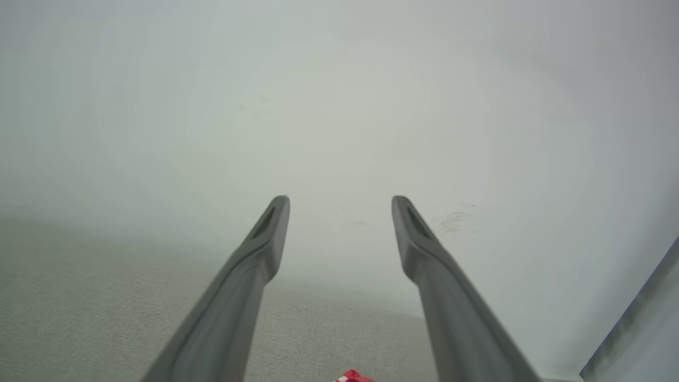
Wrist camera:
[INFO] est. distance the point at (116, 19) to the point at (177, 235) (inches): 18.1
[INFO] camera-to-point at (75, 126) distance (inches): 21.4
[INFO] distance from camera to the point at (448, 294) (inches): 2.7
